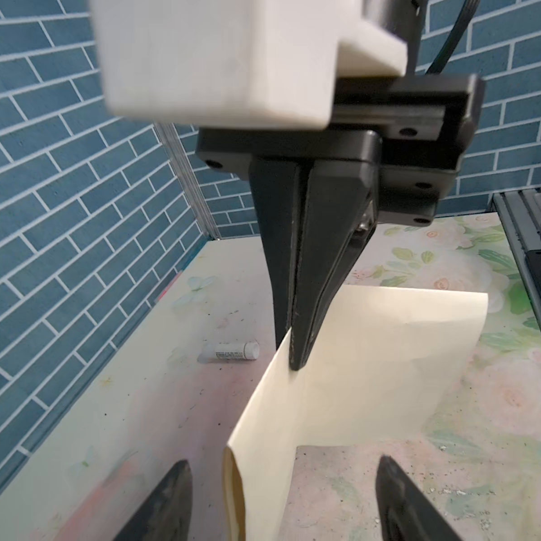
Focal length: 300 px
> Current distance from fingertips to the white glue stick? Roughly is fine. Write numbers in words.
four hundred nineteen millimetres
